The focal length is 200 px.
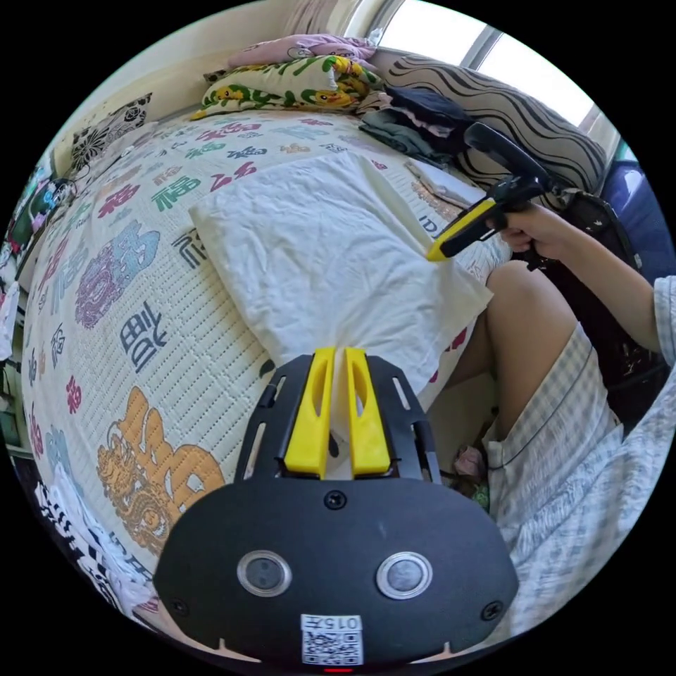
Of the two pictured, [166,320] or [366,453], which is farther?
[166,320]

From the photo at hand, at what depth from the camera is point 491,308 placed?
363mm

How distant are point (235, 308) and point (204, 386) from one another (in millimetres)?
101

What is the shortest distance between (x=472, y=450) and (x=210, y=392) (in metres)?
1.266

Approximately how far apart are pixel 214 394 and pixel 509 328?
50.9 centimetres

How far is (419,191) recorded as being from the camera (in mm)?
407

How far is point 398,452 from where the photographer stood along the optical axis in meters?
0.065

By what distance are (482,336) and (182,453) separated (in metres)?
0.583

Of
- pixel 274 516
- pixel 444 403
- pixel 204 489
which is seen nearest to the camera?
pixel 274 516

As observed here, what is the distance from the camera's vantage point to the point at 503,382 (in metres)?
0.325

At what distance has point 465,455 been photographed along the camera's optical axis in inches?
35.11

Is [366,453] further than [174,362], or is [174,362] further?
[174,362]

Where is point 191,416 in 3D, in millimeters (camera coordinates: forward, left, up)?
(177, 170, -81)

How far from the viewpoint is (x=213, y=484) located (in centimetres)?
15.9

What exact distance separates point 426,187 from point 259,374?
2.054 ft

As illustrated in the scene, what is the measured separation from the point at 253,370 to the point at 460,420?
119.8 cm

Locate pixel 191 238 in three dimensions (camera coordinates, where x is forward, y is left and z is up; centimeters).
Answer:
(23.3, 24.2, 17.1)

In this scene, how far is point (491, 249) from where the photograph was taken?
424 millimetres

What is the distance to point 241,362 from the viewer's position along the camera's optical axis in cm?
20.8

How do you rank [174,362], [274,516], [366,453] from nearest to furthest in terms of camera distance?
[274,516] → [366,453] → [174,362]

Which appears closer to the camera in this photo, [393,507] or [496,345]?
[393,507]

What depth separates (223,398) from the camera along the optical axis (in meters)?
0.192

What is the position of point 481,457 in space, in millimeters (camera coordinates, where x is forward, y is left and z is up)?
(858, -798, -643)
